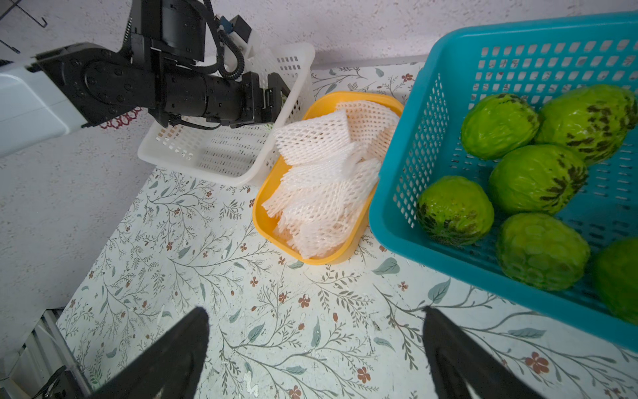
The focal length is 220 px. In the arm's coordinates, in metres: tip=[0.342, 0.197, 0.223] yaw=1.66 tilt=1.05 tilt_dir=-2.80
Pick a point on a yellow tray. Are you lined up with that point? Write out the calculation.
Yellow tray: pixel (263, 213)
Going straight down, the gripper lands at: (387, 331)
Error right in the image ≈ -0.152 m
Error up in the image ≈ 0.142 m
Image right, in the arm's axes = (cos(yaw), sin(yaw)) = (cos(1.66), sin(1.66)) = (-0.089, 0.996)
Image up, in the arm's axes = (-sin(yaw), cos(yaw)) = (-0.996, -0.089)
Move = error right · image right + error up · image up = -0.152 · (-0.089, 0.996) + 0.142 · (-0.996, -0.089) = (-0.128, -0.164) m
Goal = tip + move = (0.342, 0.197) + (-0.128, -0.164) = (0.214, 0.033) m
Distance to move = √((-0.128)² + (-0.164)²) = 0.208 m
Lined up (within 0.02 m)? 0.208 ≥ 0.02, so no
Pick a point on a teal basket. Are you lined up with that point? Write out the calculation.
Teal basket: pixel (397, 138)
Going straight down, the gripper lands at: (387, 331)
Error right in the image ≈ 0.051 m
Error up in the image ≈ 0.165 m
Image right, in the arm's axes = (cos(yaw), sin(yaw)) = (cos(1.66), sin(1.66)) = (-0.089, 0.996)
Image up, in the arm's axes = (-sin(yaw), cos(yaw)) = (-0.996, -0.089)
Move = error right · image right + error up · image up = 0.051 · (-0.089, 0.996) + 0.165 · (-0.996, -0.089) = (-0.169, 0.036) m
Goal = tip + move = (0.342, 0.197) + (-0.169, 0.036) = (0.173, 0.233) m
Distance to move = √((-0.169)² + 0.036²) = 0.173 m
Lined up (within 0.02 m)? 0.173 ≥ 0.02, so no
